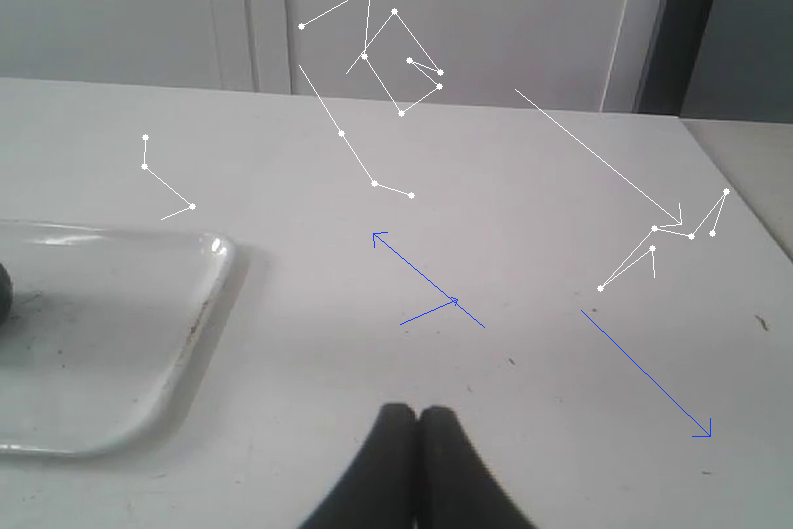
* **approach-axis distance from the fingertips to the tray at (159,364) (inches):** 9
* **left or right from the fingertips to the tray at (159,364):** left
